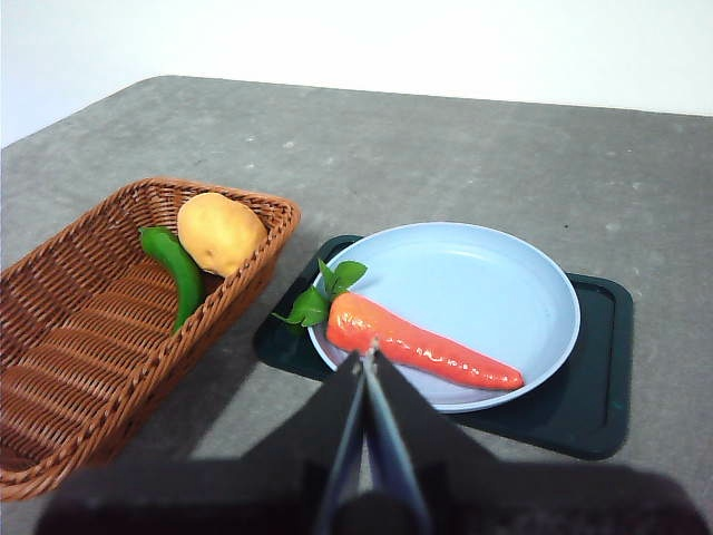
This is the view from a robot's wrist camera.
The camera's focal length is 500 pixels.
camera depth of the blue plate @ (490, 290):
40.2 cm
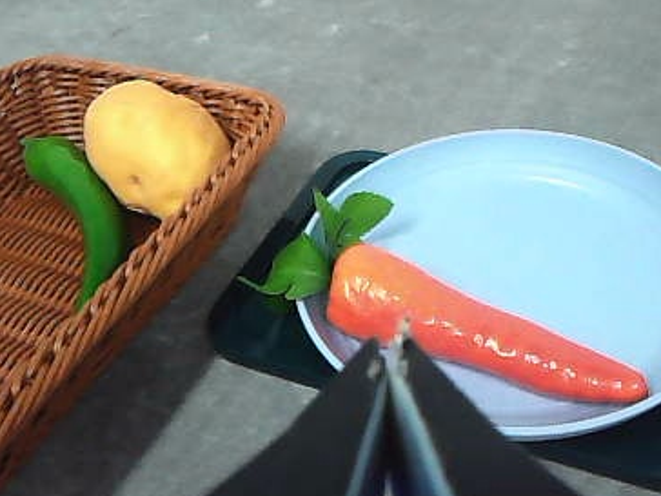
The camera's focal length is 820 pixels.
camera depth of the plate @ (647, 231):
38.7 cm
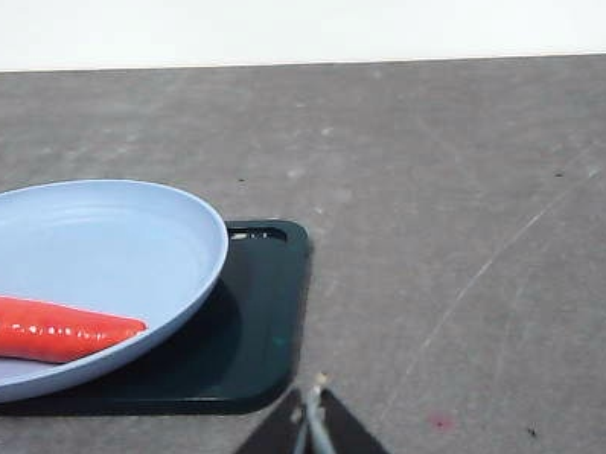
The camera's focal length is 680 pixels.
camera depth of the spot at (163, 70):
75.9 cm
